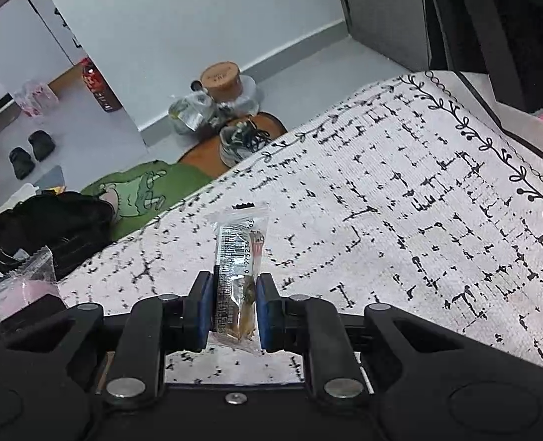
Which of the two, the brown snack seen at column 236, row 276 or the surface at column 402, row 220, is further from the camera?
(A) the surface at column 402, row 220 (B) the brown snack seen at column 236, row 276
A
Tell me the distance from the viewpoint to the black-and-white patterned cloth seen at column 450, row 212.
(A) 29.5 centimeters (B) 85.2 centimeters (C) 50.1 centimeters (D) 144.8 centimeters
A
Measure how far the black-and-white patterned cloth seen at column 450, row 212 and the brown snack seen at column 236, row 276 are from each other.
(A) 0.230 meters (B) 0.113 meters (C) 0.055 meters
A
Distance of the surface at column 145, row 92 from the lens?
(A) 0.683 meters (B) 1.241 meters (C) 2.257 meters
B
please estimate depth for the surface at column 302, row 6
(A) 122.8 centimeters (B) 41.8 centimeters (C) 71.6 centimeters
A
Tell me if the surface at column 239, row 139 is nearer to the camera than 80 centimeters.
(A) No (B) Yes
A
